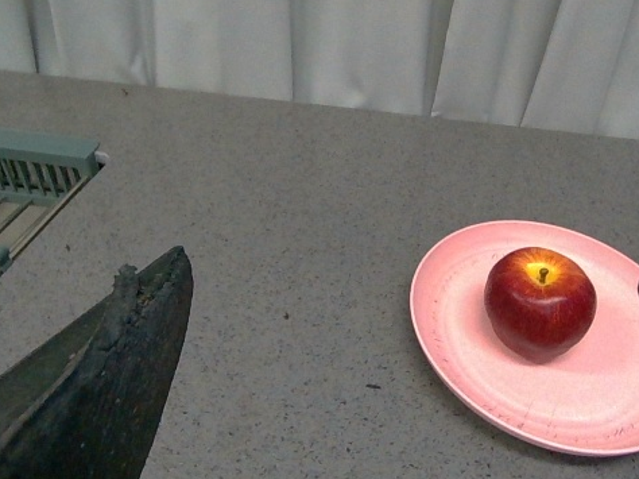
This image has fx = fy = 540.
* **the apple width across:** 7.9 centimeters.
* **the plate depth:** 44.2 centimeters.
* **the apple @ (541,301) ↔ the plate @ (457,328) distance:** 8.5 centimeters.
